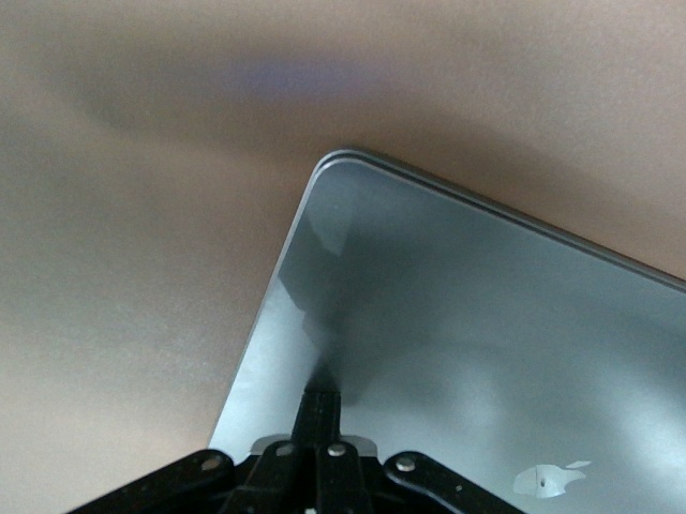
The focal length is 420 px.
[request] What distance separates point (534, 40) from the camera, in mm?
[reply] 100 millimeters
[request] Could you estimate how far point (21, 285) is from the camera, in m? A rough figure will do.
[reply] 0.15 meters
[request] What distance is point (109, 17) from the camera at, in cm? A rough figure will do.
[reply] 10 centimeters
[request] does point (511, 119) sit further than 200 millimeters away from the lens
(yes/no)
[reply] No
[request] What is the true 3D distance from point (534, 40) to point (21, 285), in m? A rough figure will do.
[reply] 0.18 meters
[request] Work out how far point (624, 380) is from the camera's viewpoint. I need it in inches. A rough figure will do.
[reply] 7 inches
